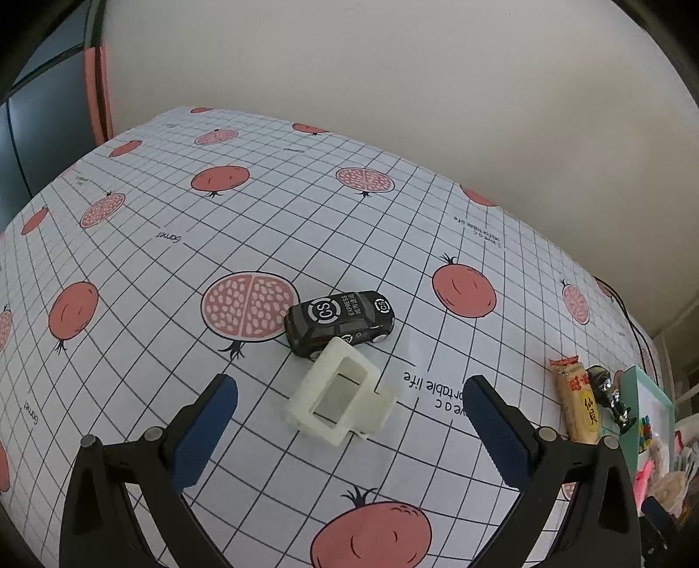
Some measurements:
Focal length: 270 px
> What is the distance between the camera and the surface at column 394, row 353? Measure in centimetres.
around 18.2 centimetres
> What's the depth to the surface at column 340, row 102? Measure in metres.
around 0.399 metres
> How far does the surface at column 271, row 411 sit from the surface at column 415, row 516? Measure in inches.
around 4.3 inches
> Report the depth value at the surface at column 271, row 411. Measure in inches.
around 5.7 inches
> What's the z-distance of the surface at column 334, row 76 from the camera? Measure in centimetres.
around 36.2 centimetres
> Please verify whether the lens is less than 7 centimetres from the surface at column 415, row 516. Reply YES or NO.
NO
